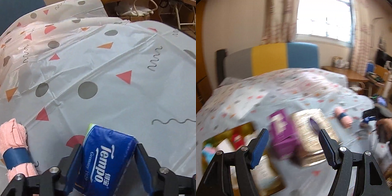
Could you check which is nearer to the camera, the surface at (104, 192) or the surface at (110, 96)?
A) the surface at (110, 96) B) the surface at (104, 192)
B)
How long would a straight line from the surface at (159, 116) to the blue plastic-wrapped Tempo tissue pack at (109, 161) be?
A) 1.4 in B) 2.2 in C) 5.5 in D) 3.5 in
D)
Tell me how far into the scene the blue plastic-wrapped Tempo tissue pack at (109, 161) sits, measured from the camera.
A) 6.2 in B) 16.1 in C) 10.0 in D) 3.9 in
D)
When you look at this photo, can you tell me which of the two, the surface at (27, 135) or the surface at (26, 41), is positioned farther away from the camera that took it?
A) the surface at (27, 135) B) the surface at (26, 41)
B)
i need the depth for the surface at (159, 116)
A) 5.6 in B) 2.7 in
A)
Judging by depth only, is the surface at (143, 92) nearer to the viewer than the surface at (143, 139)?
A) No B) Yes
A)
